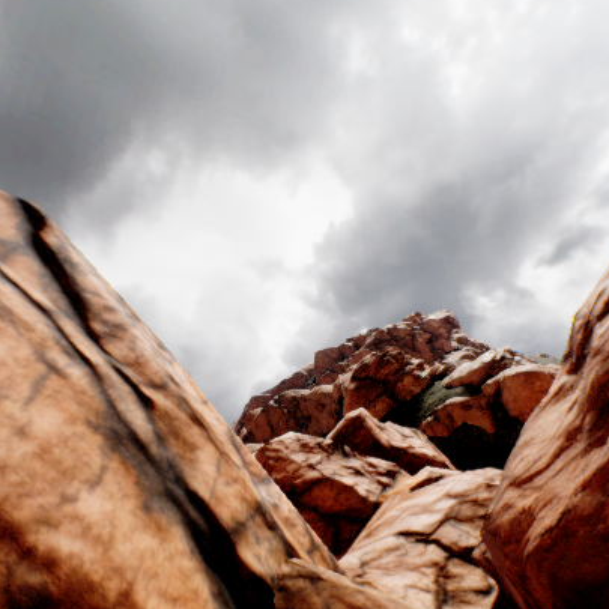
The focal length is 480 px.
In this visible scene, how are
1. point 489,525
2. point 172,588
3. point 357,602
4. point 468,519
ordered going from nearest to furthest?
point 172,588, point 357,602, point 489,525, point 468,519

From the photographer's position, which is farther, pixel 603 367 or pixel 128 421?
pixel 603 367

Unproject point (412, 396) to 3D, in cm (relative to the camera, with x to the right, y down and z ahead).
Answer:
(1362, 1191, 6015)

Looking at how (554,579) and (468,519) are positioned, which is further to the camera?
(468,519)

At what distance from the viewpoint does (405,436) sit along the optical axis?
29274 millimetres

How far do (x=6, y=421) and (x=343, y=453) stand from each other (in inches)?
790

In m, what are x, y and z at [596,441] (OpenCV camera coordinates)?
(4.35, 2.08, 7.12)

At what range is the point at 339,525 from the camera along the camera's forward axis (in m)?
19.4

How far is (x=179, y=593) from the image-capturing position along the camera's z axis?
18.4 ft

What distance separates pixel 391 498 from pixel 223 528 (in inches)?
512

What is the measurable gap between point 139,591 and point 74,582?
883mm

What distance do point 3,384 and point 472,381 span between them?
4946 centimetres

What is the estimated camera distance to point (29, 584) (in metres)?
4.09

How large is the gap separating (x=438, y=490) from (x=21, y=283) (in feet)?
44.6

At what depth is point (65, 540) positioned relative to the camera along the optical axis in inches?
186

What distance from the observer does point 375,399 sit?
6260cm

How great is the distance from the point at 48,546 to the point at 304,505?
56.8 ft

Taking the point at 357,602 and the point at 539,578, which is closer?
the point at 539,578

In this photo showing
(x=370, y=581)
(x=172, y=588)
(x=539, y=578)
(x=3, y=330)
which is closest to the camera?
(x=172, y=588)

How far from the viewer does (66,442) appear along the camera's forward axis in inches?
225

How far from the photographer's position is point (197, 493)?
292 inches

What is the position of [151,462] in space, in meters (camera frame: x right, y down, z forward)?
(-2.32, 2.41, 6.91)

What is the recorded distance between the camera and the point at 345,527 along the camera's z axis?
63.2ft
